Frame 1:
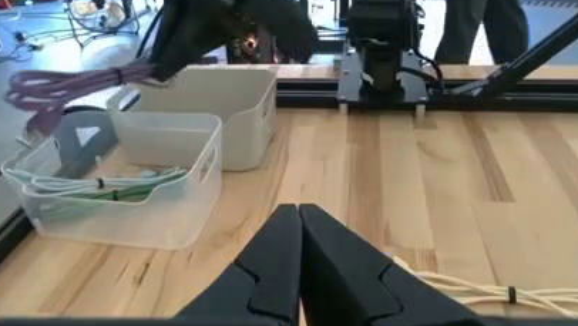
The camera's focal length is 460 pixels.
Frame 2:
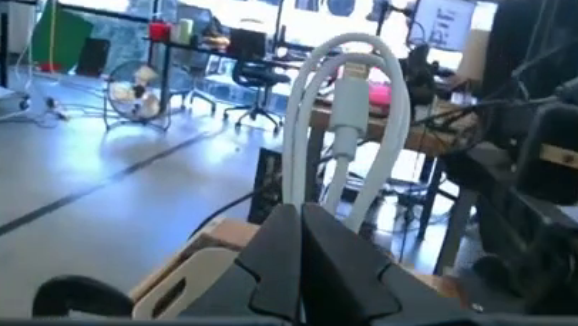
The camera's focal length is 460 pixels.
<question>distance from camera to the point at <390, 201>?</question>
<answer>117.5 inches</answer>
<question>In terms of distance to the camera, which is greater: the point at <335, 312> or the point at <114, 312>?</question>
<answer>the point at <114, 312></answer>
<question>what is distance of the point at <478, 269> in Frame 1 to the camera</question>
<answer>15.9 inches</answer>
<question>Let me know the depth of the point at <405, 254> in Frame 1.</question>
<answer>16.6 inches</answer>
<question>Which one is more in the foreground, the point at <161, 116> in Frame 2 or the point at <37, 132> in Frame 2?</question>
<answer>the point at <37, 132> in Frame 2</answer>
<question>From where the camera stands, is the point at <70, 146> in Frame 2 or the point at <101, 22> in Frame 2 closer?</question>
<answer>the point at <70, 146> in Frame 2</answer>
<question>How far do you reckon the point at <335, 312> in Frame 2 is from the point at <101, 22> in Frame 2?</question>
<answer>201.8 inches</answer>
